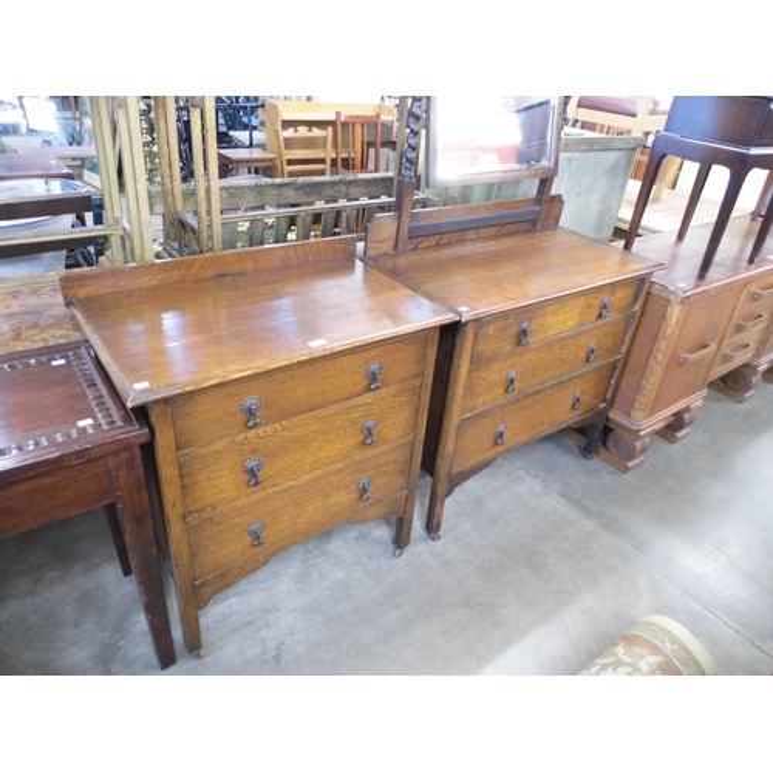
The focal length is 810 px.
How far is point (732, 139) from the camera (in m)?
2.501
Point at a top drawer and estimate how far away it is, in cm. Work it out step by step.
Location: (292, 390)
Edges: (175, 427), (425, 350)
Apparent span = sqrt((425 - 175)^2 + (427 - 350)^2) = 262 px
Actual span ≈ 59.3 cm
Depth = focal length * actual span / apparent span = 810 * 59.3 / 262 = 183.3 cm
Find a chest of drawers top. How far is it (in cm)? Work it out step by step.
Location: (238, 314)
Edges: (84, 330), (452, 314)
Apparent span = sqrt((452 - 84)^2 + (330 - 314)^2) = 368 px
Actual span ≈ 85.8 cm
Depth = focal length * actual span / apparent span = 810 * 85.8 / 368 = 188.9 cm
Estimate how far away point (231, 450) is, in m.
1.801
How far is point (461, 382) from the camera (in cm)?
215.8
